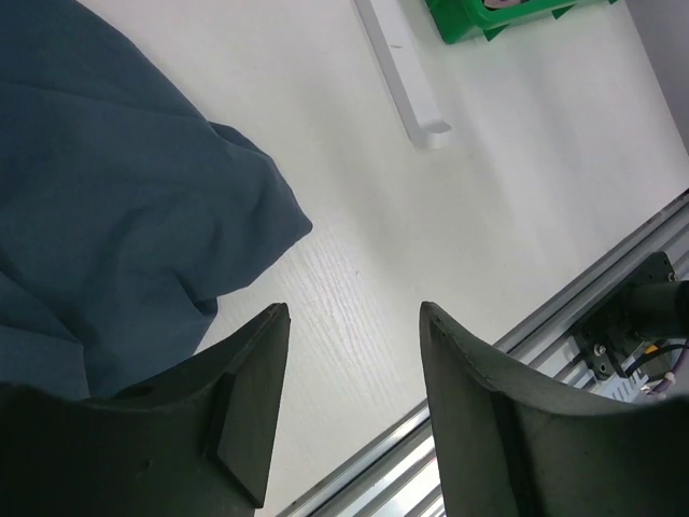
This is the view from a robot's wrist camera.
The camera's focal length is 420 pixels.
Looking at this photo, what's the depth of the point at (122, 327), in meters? roughly 0.247 meters
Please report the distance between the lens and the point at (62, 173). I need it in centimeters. roughly 23.2 centimeters
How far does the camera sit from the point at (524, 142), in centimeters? roughly 46.1 centimeters
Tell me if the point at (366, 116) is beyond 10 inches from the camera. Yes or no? yes
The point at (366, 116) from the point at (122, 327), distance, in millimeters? roughly 261 millimeters
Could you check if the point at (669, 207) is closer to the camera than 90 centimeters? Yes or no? yes
